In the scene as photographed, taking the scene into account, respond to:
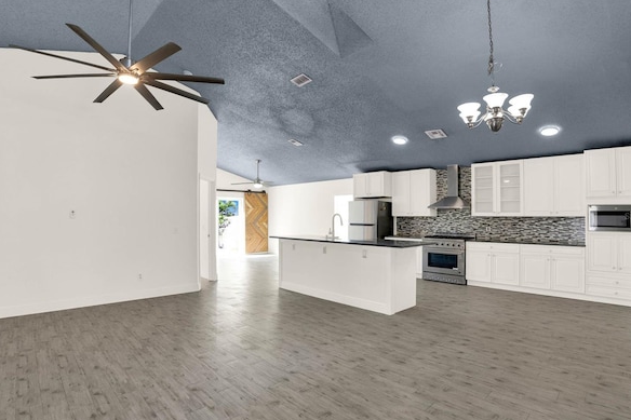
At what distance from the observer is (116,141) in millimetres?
5597

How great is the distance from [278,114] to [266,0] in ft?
9.75

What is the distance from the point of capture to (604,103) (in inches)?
179

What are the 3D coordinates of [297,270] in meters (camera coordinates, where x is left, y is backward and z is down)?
(0.32, -6.25, 1.07)

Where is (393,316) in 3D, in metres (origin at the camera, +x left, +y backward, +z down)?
(-1.04, -4.67, 1.42)

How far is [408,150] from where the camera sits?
7.06 metres

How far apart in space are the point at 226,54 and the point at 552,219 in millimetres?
6133

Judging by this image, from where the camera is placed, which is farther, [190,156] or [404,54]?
[190,156]

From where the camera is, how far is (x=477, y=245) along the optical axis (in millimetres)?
6646

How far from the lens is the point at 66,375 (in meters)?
2.95

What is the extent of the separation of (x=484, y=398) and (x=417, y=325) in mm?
1776

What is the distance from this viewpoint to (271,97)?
6066 millimetres

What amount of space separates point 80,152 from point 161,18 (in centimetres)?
244

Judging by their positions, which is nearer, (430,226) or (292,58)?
(292,58)

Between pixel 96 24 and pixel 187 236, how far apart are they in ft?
11.2

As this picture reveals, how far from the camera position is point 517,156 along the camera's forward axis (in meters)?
6.39

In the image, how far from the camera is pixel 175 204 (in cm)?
618

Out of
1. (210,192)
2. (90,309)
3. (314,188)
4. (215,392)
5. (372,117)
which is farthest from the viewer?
(314,188)

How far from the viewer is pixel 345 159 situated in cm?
825

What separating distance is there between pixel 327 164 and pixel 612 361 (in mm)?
6786

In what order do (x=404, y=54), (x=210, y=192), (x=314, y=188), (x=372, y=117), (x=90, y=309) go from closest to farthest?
1. (x=404, y=54)
2. (x=90, y=309)
3. (x=372, y=117)
4. (x=210, y=192)
5. (x=314, y=188)

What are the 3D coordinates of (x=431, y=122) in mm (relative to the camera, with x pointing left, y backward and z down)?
(-1908, -5822, -1435)

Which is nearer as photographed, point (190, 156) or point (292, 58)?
point (292, 58)
